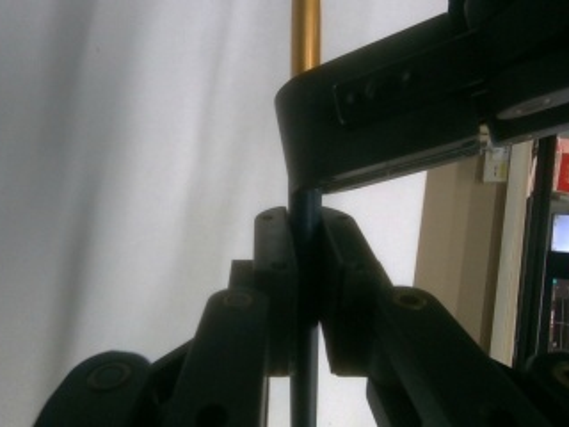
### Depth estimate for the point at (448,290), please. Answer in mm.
~1427 millimeters

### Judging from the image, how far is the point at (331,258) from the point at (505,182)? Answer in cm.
~149.0 centimeters

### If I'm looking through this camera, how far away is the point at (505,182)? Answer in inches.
~53.7 inches

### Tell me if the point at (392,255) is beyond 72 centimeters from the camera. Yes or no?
no

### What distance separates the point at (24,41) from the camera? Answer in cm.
~10.1 centimeters

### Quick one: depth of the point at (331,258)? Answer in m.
~0.081 meters

